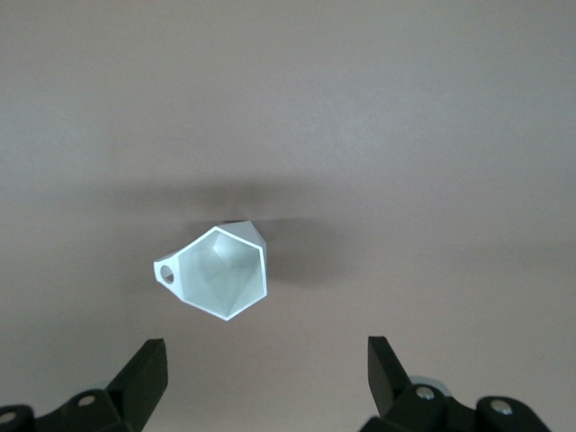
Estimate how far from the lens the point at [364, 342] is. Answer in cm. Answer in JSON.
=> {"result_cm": 42.6}
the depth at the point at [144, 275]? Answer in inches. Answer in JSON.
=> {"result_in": 16.3}
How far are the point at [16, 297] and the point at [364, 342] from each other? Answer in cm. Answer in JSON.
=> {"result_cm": 42.8}
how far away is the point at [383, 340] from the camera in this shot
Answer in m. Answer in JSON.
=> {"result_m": 0.143}
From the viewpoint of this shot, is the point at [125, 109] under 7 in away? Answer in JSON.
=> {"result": false}
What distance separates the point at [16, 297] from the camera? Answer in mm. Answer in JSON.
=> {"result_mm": 420}
